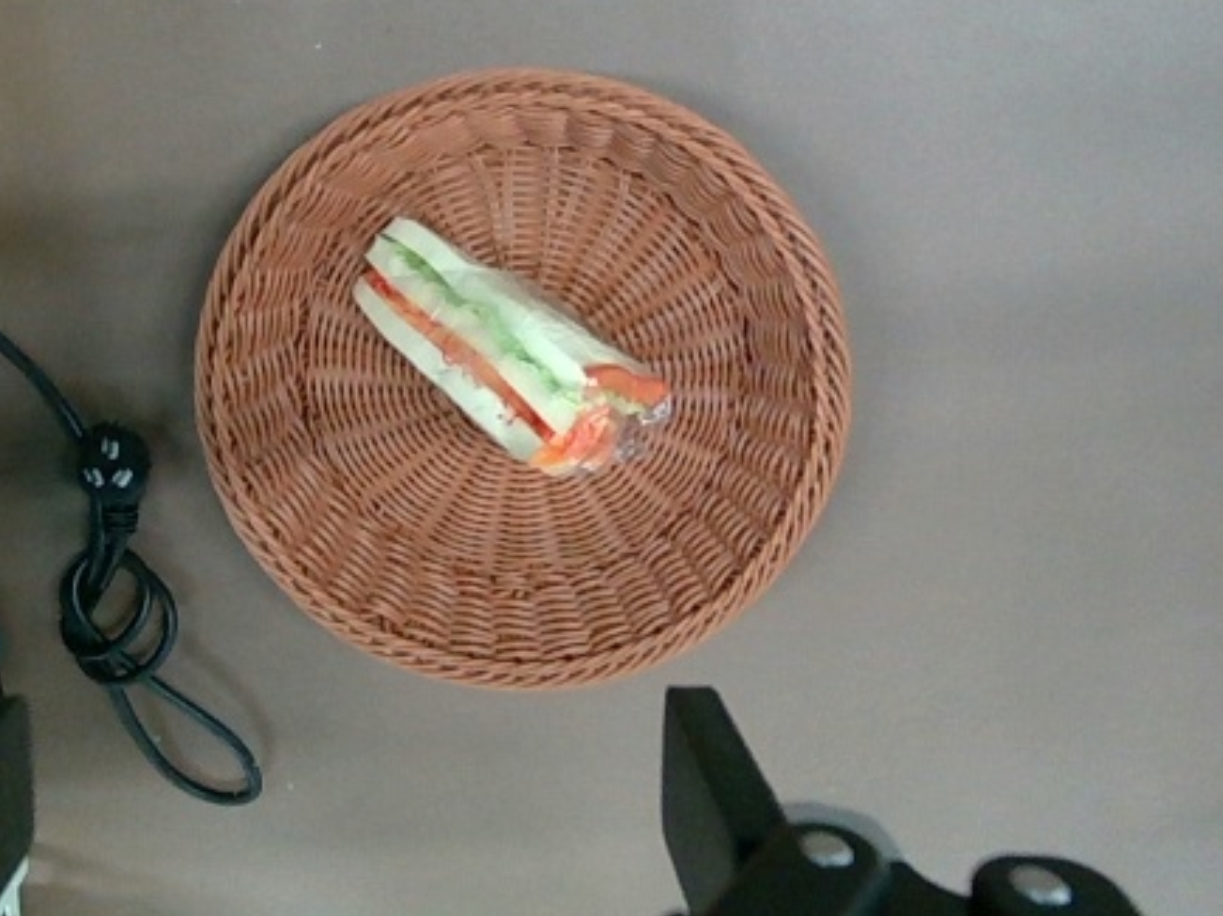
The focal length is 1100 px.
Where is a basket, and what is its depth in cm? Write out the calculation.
Location: (722, 536)
Endpoints: (195, 380), (849, 380)
Size in pixels = 849 - 195 = 654 px
Physical size: about 29.2 cm
Depth = focal length * physical size / size in pixels = 1100 * 29.2 / 654 = 49.1 cm
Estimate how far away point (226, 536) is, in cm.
56.8
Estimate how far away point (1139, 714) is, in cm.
58.0
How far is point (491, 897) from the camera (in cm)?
61.6
